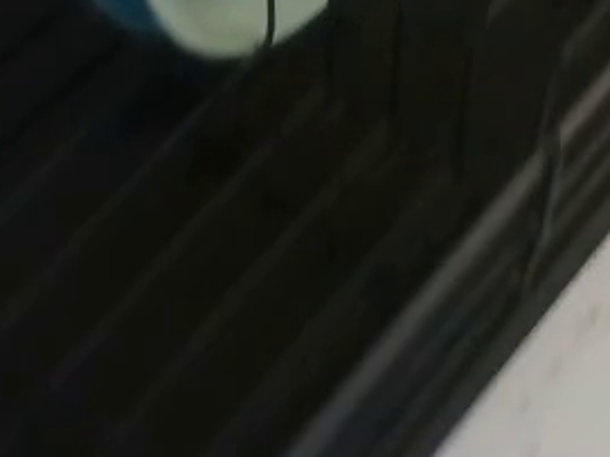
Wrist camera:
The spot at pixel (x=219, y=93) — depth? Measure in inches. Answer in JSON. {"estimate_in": 20.4}
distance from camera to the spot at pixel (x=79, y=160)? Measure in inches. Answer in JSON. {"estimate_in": 20.3}
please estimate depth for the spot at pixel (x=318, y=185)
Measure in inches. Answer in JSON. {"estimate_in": 19.7}
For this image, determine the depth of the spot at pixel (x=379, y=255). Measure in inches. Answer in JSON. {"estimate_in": 19.1}
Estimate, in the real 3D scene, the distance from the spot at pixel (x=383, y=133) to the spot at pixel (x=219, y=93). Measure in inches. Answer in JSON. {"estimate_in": 2.5}
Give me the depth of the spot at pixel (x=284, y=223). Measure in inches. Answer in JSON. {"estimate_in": 19.5}
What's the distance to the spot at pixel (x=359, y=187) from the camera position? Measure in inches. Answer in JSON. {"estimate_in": 19.7}
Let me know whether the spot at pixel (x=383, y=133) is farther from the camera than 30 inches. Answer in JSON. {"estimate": false}
